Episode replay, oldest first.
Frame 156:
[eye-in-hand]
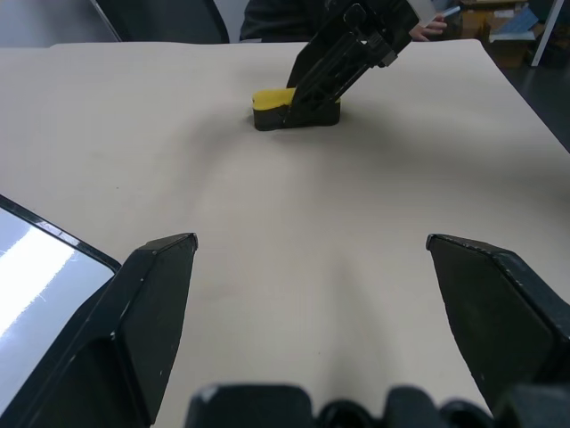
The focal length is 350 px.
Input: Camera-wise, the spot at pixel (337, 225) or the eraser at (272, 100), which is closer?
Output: The spot at pixel (337, 225).
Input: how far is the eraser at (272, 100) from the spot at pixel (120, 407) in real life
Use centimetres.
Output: 26.1 centimetres.
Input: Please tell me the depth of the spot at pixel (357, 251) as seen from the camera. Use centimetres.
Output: 19.0 centimetres.
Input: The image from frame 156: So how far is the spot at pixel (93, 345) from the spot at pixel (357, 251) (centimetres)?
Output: 15.1 centimetres.
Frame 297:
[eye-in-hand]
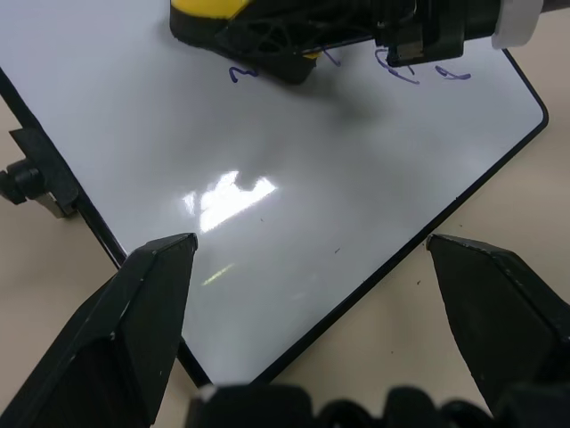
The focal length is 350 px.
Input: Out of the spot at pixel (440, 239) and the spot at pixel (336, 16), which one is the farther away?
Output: The spot at pixel (336, 16).
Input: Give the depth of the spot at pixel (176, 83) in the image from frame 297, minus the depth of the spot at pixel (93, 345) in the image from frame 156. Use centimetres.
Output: 9.7 centimetres.
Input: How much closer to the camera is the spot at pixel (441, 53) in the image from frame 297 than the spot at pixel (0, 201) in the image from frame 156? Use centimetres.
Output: 3.0 centimetres.
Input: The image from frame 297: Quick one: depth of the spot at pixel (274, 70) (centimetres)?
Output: 17.0 centimetres.
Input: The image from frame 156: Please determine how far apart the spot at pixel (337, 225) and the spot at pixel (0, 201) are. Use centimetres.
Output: 17.0 centimetres.
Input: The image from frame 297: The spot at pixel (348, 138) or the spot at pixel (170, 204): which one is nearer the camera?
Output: The spot at pixel (170, 204).
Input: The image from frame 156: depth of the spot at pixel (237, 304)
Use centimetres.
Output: 16.9 centimetres.
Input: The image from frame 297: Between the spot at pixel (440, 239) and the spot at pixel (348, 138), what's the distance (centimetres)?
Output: 9.3 centimetres.
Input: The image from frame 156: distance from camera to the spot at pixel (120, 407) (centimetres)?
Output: 6.3 centimetres.
